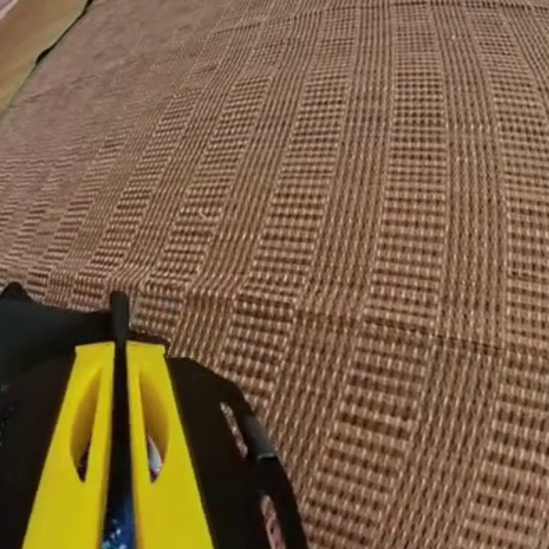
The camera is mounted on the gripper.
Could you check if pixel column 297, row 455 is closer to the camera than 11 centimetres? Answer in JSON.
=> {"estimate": false}
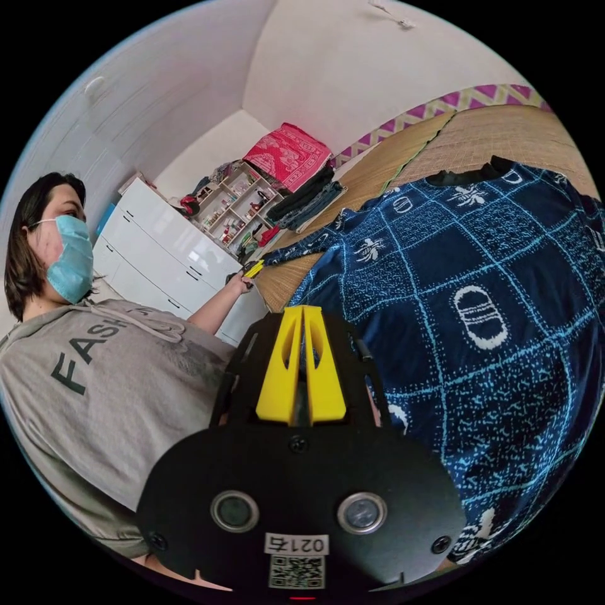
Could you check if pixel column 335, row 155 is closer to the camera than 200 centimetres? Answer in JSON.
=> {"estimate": false}
